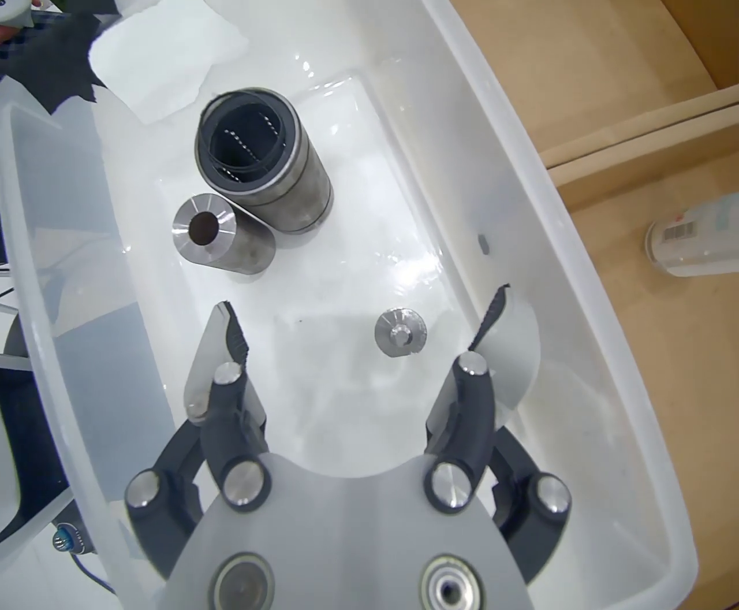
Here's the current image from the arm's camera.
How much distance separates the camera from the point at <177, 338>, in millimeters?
~195 millimeters
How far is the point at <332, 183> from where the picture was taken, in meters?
~0.190 meters
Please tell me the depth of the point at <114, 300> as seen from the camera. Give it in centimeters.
~20.2 centimeters
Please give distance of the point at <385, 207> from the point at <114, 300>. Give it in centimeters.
~21.4 centimeters
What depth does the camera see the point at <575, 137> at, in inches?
~6.6 inches
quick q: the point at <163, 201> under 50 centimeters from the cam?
Yes
